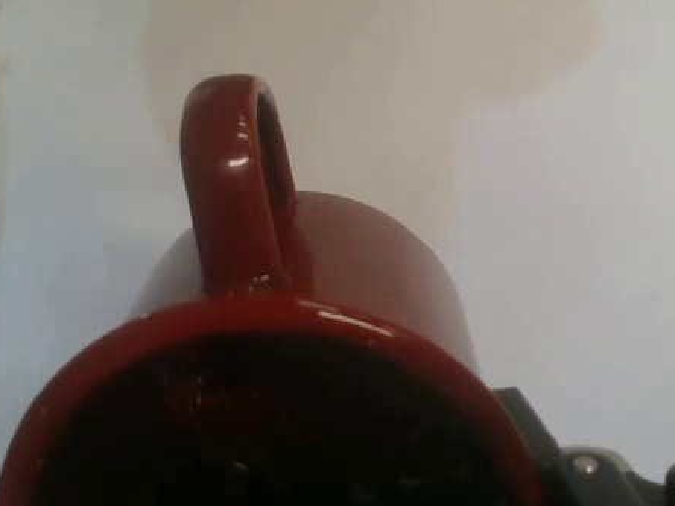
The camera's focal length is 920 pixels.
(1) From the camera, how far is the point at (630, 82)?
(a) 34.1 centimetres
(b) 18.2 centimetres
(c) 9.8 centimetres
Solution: a
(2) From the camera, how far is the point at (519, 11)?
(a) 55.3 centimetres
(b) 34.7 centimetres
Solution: b
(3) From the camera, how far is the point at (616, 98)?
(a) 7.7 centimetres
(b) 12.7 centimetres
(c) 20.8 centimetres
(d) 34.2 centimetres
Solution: d
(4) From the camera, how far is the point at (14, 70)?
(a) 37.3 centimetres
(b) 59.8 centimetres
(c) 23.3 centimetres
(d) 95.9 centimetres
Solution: a
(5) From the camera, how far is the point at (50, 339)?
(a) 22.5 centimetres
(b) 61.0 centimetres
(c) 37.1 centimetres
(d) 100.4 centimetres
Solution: c
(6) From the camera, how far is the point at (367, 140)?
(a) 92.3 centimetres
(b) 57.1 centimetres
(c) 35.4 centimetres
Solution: c
